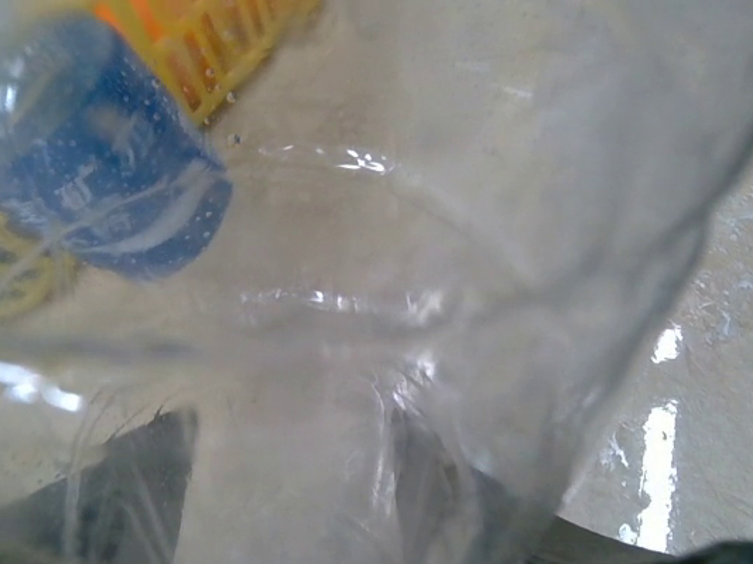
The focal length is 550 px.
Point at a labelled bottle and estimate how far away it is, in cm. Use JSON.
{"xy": [54, 125], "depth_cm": 13.5}
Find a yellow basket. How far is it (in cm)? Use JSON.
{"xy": [202, 45], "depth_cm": 29.8}
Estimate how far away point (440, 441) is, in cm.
24.2
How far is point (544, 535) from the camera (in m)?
0.077
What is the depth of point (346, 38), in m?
0.335
